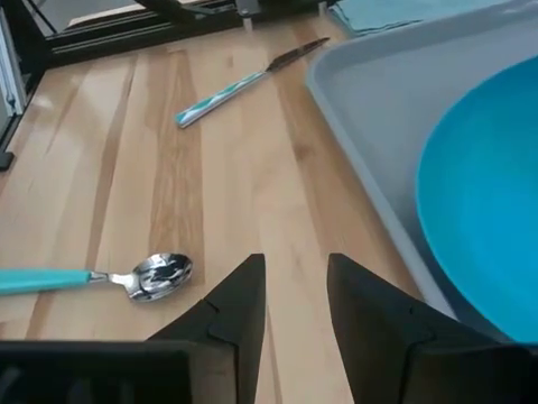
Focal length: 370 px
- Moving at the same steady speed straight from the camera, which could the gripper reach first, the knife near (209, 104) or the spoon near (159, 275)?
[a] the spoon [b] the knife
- a
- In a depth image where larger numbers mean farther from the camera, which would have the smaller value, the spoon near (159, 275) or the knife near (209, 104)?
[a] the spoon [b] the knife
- a
